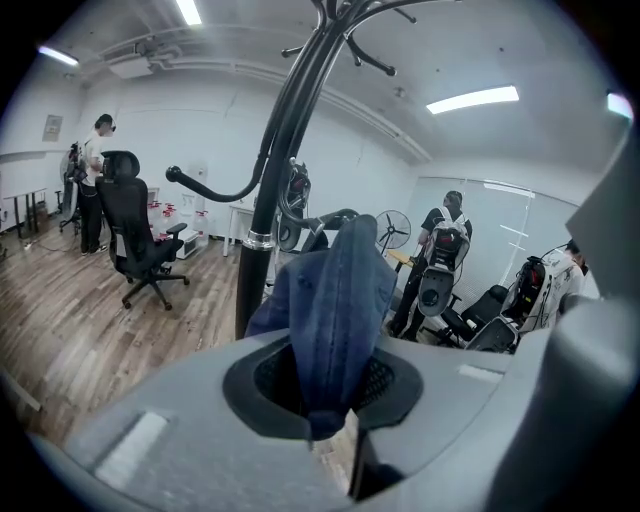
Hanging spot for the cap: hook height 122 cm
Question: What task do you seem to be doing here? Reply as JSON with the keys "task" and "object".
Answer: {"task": "handling a cap at a coat rack, either hanging it up or taking it off", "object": "dark blue cap"}

Question: Need depth of the spot at pixel (399, 296) from the camera. (in m)
Answer: 2.47 m

Question: how far away is the coat rack at pixel (273, 185) from the camera in this shot
(in m)
Answer: 0.19 m

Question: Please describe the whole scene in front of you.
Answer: You are in a white-walled room with a wood-look floor and bright ceiling lights, with your gripper at a dark blue cap beside a black coat rack. A black office chair stands to the left, and a few people are around the room, some wearing backpack-like gear. A fan and some more chairs are in the background.

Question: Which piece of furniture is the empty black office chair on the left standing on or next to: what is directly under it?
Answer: The wood-look floor

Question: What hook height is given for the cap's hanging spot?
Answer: The hook height given for the cap is 122 cm.

